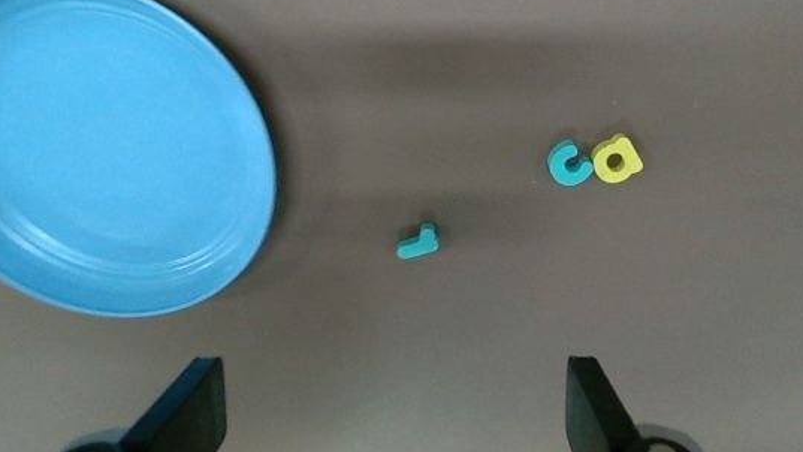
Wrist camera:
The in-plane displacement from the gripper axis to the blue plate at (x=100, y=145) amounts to 7.0 inches left and 2.0 inches up.
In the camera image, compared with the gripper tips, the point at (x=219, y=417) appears lower.
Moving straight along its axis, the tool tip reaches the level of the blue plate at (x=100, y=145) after 6.5 inches.
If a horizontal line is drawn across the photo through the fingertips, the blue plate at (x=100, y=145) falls above it.
